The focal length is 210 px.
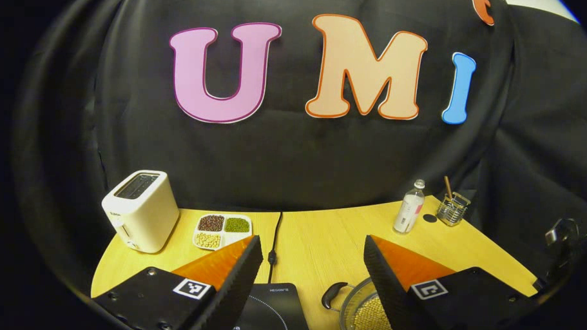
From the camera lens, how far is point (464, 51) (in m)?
0.421

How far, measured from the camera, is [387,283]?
8.4 cm

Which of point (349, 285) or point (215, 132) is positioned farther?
point (215, 132)

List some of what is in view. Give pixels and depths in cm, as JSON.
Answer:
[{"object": "table", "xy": [327, 236], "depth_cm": 50.8}, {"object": "tray", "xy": [223, 230], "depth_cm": 49.0}]

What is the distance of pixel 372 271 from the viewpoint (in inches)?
4.51

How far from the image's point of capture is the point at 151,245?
358mm

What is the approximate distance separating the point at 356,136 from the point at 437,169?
0.384 m

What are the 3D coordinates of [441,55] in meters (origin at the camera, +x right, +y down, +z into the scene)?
(0.457, -0.385, 0.432)

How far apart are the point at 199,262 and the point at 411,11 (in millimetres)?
755

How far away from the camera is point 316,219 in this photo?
0.576 metres

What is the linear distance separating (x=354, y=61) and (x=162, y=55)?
0.512 metres

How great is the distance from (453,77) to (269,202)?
758 mm

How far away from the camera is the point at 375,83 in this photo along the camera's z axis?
46.2cm

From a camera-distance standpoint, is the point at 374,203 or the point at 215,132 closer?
the point at 215,132

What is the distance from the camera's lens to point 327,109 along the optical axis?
48.7 centimetres

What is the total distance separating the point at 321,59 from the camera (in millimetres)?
435

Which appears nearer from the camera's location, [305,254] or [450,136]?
[305,254]

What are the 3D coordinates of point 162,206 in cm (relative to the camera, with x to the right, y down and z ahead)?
(-33.3, 12.5, 43.9)
